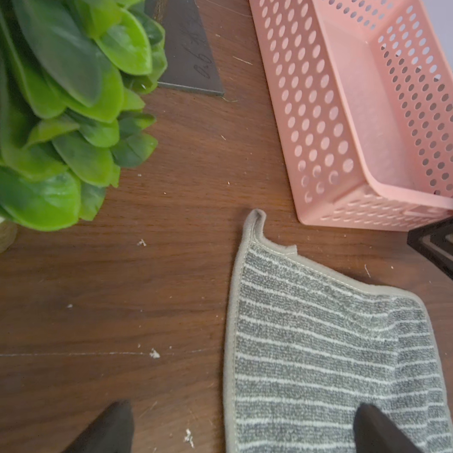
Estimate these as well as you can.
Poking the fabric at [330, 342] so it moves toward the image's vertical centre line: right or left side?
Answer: right
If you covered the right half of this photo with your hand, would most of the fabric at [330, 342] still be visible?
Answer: no
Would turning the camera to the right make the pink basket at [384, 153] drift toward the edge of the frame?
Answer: no
